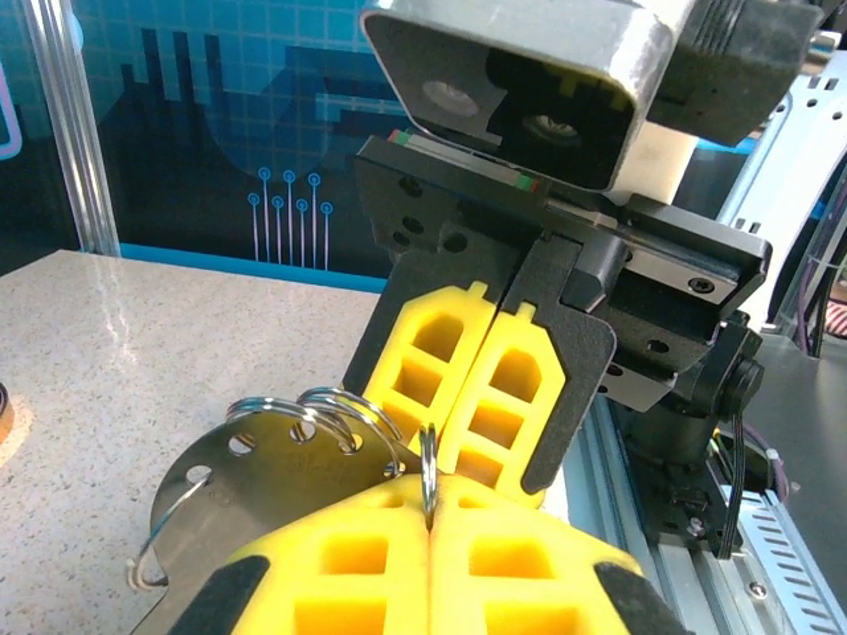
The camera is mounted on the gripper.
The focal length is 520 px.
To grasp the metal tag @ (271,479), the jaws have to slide left.
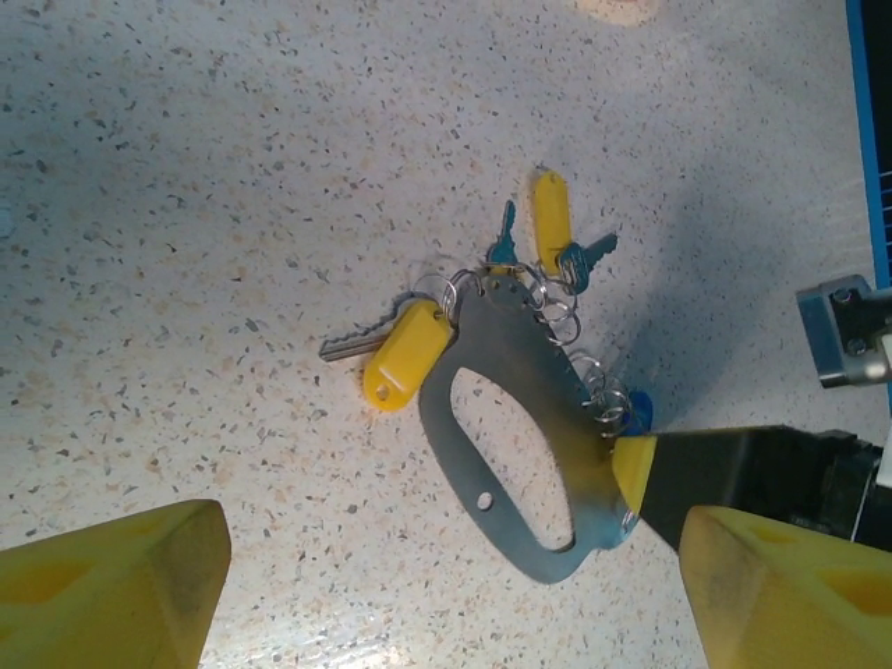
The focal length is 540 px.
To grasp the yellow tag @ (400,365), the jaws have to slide left.
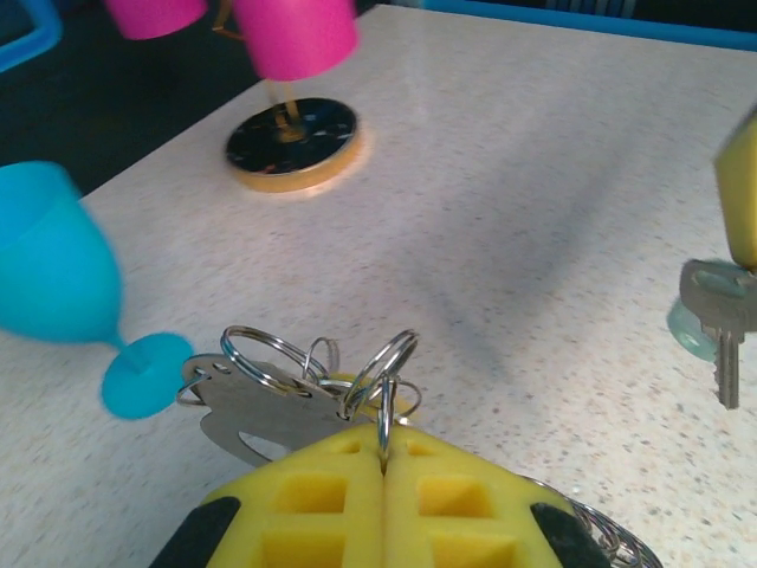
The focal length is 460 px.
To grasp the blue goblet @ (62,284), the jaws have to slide left.
